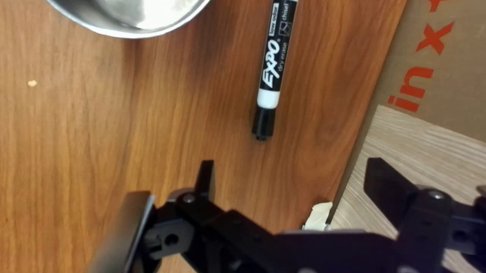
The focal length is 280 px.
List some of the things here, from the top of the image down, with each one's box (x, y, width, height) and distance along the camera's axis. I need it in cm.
1. silver metal bowl: [47, 0, 163, 39], 18.6 cm
2. black dry erase marker: [252, 0, 46, 141], 18.8 cm
3. brown cardboard box: [329, 0, 157, 220], 19.1 cm
4. light wood board: [331, 105, 155, 167], 17.1 cm
5. white torn paper piece: [302, 202, 31, 29], 27.0 cm

